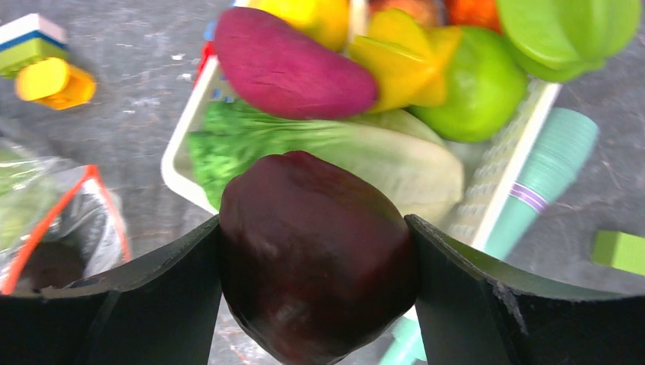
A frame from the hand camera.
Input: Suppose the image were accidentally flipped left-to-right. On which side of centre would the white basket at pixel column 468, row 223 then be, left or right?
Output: Left.
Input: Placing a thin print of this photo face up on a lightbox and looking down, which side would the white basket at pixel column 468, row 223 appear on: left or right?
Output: Right.
